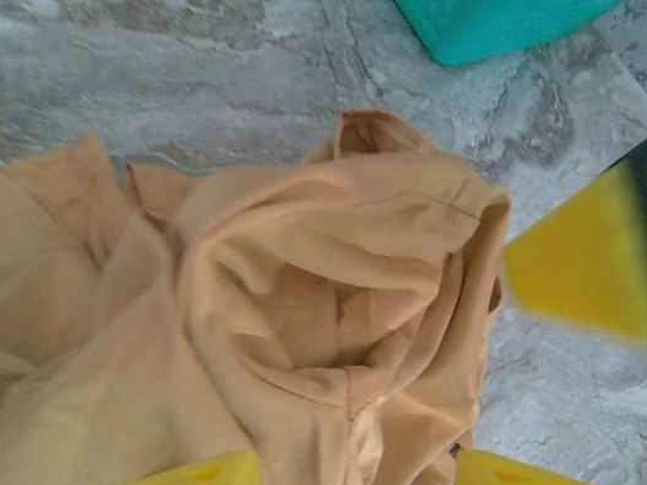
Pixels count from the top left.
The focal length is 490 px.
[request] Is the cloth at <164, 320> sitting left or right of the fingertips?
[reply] Left.
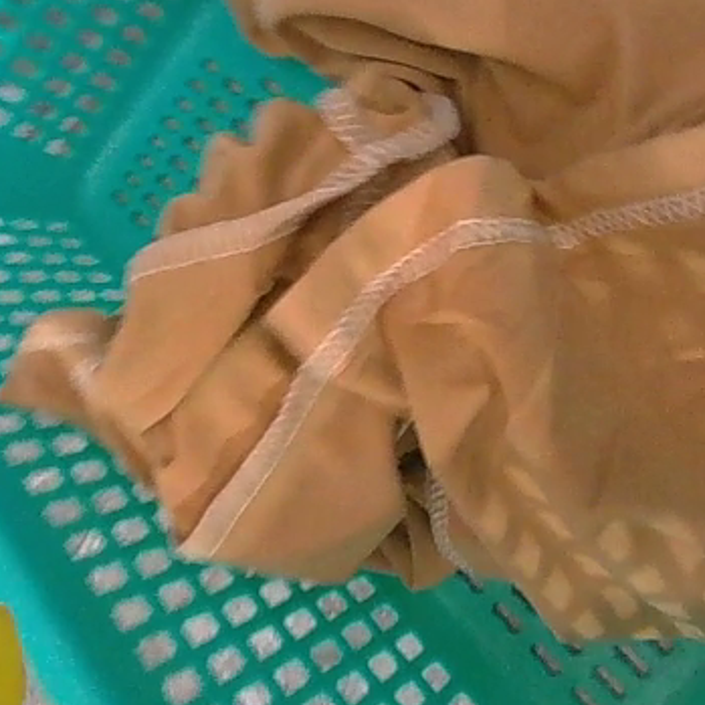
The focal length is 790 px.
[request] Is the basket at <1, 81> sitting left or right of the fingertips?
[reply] Left.
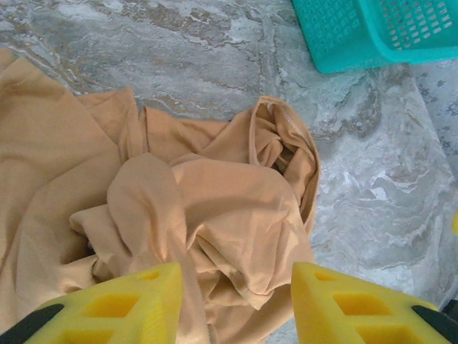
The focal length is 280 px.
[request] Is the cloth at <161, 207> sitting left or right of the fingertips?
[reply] Left.
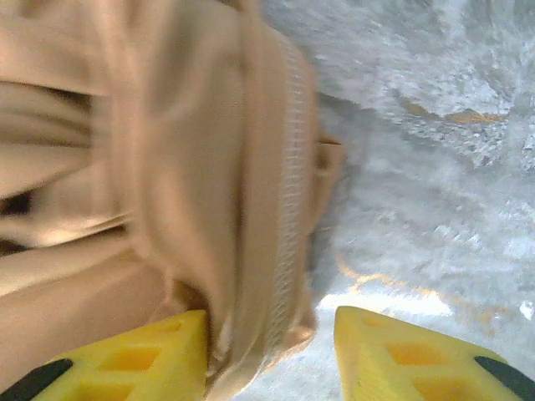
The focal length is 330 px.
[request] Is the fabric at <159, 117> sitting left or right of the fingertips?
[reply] Left.
